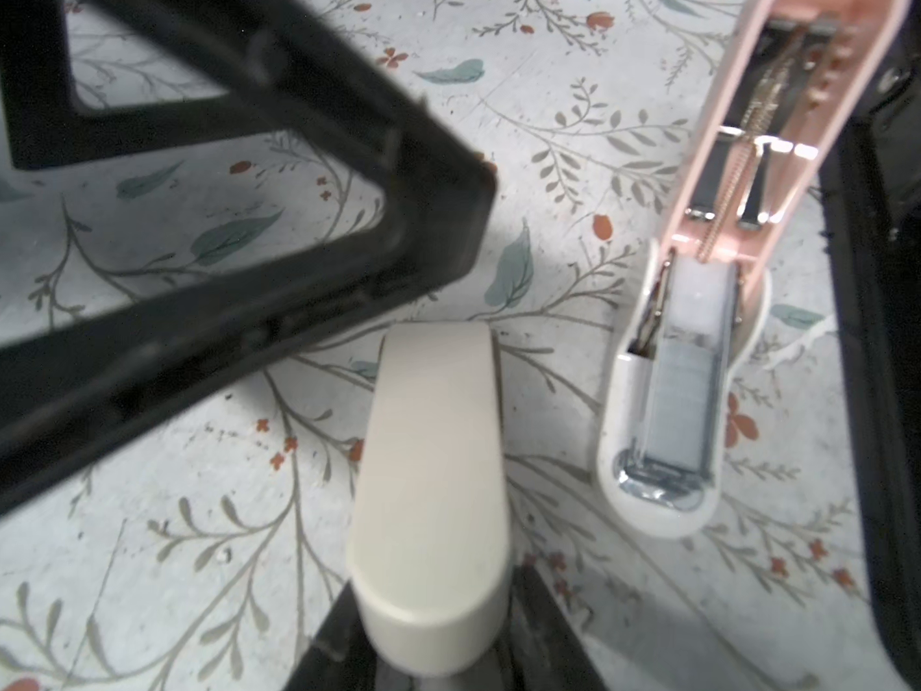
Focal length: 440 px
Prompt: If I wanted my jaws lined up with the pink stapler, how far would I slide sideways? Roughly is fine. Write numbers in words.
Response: seven centimetres to the right

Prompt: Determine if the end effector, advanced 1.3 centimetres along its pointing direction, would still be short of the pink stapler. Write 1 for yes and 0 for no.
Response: 1

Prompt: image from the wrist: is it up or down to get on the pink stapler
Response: up

